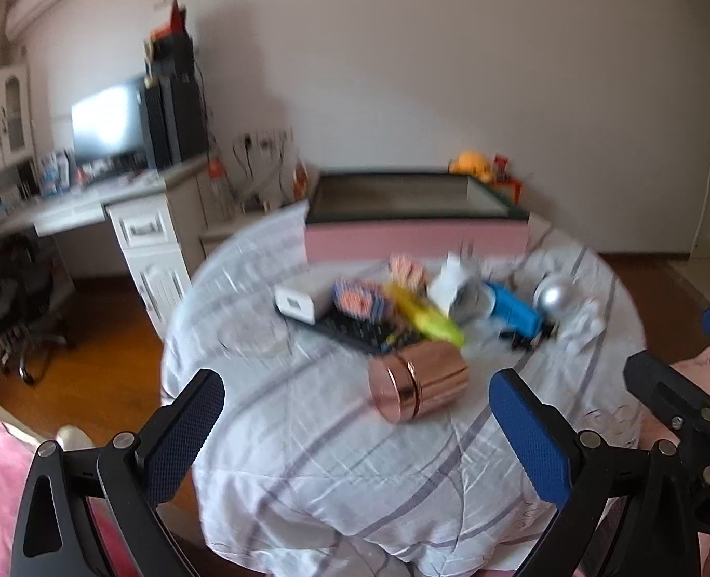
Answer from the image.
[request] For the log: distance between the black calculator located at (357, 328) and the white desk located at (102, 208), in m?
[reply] Around 1.185 metres.
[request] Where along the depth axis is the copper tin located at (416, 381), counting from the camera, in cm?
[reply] Around 17.8 centimetres.
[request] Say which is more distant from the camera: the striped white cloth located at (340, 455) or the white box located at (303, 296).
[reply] The white box.
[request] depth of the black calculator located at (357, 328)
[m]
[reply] Around 0.259 metres.
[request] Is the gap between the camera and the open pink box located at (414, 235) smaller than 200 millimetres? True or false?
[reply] False.
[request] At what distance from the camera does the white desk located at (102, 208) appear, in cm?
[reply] Around 89.2 centimetres.
